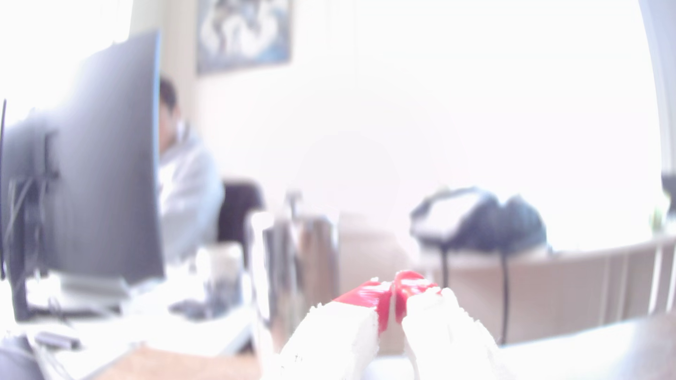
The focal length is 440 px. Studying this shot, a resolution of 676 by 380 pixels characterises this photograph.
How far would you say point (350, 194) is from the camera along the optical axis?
1.293 meters

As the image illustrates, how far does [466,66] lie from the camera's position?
121.3cm

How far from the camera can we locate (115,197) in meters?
0.578

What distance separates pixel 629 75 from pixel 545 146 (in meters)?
0.465

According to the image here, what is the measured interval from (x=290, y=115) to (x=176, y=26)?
526 millimetres

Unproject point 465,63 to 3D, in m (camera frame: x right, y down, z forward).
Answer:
(0.331, -0.406, 1.211)

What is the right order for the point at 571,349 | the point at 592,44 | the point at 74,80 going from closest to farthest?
the point at 571,349, the point at 74,80, the point at 592,44

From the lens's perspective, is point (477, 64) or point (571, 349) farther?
point (477, 64)

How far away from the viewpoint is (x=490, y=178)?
4.138 feet

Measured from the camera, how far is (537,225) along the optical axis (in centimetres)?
96.6

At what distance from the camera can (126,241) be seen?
1.911ft

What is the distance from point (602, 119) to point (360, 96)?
2.656 feet

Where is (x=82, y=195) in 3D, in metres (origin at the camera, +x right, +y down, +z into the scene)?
(-0.448, -0.006, 0.581)

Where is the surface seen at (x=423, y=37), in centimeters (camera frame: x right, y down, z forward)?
(20.3, -48.2, 120.6)

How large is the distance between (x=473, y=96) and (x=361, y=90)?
33.4 cm

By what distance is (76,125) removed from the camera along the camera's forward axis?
0.571m

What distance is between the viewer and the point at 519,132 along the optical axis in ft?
4.049

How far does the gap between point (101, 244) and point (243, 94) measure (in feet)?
2.602

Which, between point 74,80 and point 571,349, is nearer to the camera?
point 571,349

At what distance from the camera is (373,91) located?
124.5 centimetres

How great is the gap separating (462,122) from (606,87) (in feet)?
1.801

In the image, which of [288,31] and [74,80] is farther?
[288,31]

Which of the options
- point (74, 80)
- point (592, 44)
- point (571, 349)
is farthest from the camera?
point (592, 44)
